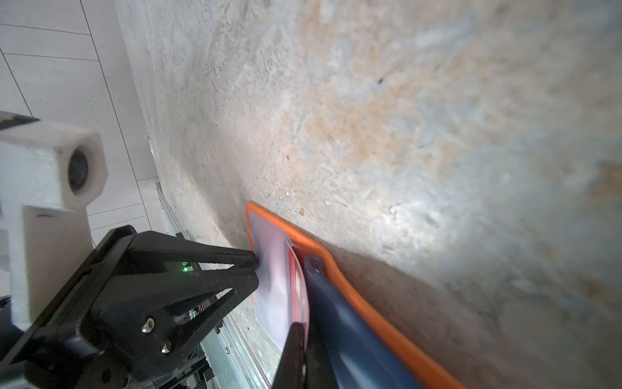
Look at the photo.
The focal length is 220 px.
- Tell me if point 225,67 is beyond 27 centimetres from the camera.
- no
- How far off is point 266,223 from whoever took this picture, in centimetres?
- 13.4 centimetres.
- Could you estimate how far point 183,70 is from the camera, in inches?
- Maybe 7.2 inches.
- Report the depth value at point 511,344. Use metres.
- The depth is 0.053 metres.
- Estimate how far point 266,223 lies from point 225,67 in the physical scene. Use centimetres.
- Looks like 8.8 centimetres.
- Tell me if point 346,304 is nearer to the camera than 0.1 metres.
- yes
